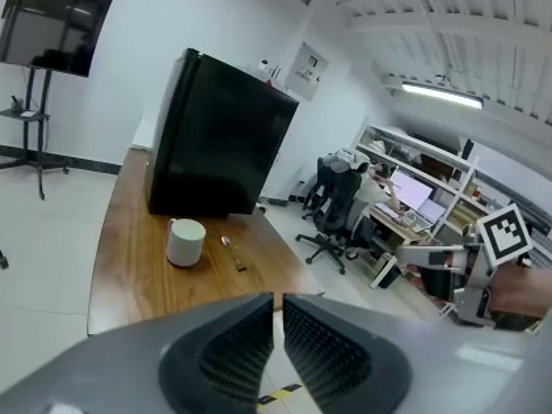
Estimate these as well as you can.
(1) Which one's nearer, the spoon or the container?
Solution: the container
(2) Give the true size of the container along its longest axis. Use mm.
Solution: 117 mm
